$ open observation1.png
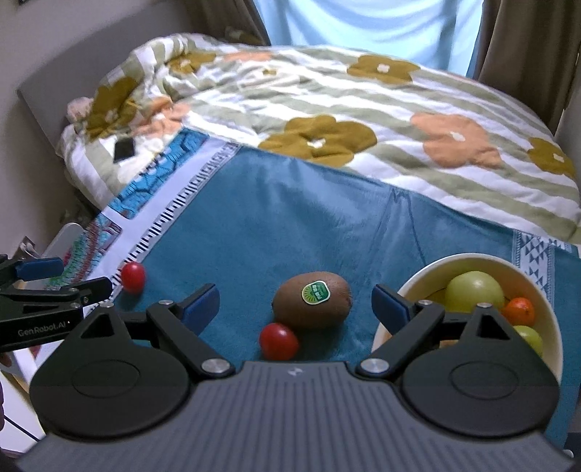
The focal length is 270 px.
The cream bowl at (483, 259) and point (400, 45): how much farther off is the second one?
Something like 0.925 m.
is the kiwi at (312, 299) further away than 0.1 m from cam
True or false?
true
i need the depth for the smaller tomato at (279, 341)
About 0.197 m from the camera.
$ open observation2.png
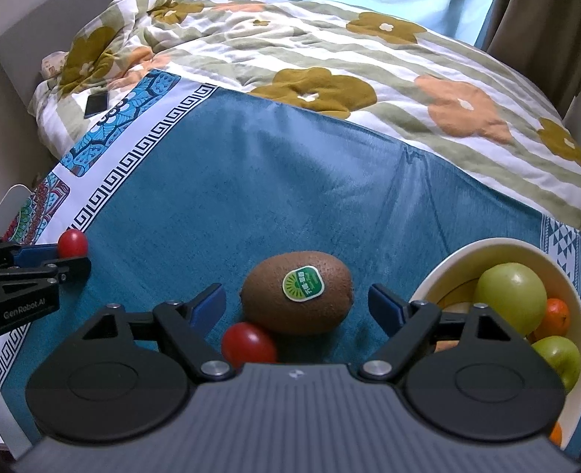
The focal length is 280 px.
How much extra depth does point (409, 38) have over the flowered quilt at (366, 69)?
My estimate is 0.101 m.
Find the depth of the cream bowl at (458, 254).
Roughly 0.150 m from the viewpoint.
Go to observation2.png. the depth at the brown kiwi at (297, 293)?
Somewhere near 0.142 m.
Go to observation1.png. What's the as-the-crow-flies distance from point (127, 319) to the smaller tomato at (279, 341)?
It comes to 0.142 m.
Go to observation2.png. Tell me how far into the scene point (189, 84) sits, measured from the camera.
Roughly 0.295 m from the viewpoint.
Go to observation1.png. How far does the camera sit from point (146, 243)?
Close to 0.294 m.
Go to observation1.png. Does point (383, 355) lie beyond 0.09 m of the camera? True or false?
false
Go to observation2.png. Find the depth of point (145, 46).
Close to 0.705 m.
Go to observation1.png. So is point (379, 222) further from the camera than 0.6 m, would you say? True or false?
false
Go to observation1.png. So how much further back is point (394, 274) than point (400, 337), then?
0.176 m.
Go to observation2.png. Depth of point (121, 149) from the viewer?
Somewhere near 0.248 m.
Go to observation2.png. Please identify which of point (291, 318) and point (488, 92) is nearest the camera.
Point (291, 318) is closer to the camera.
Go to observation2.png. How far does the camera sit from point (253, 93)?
That's 0.598 m.
